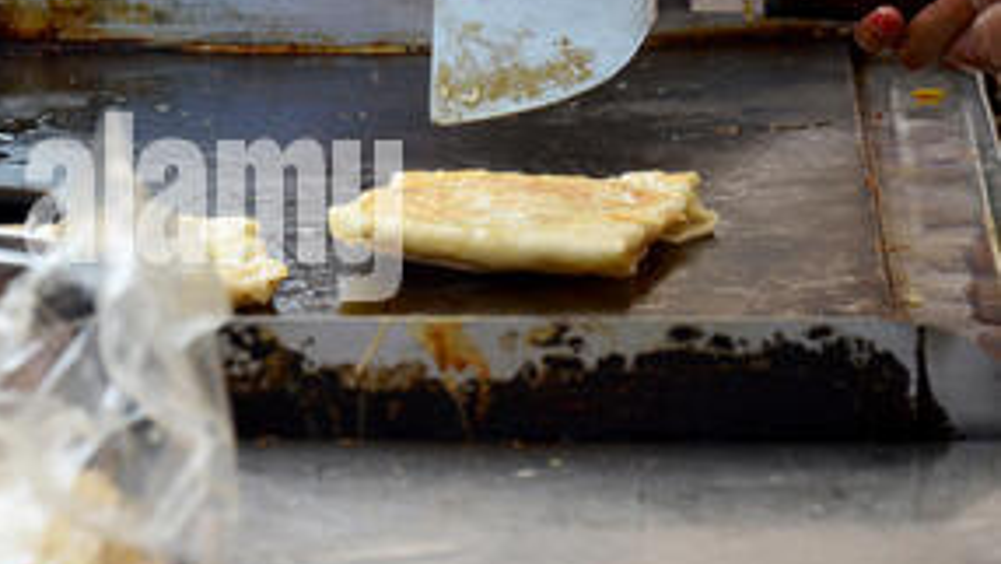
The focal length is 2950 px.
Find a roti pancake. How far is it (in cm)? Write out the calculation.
Pixel: (526, 218)
Opposite edges: (330, 222), (715, 218)
Span in the image = sqrt((715 - 330)^2 + (222 - 218)^2) = 385 px
Actual span ≈ 16.1 cm
Distance = focal length * actual span / span in the image = 2950 * 16.1 / 385 = 123.4 cm
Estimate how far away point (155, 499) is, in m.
0.808
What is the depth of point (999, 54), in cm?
128.2
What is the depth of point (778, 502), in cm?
103.6
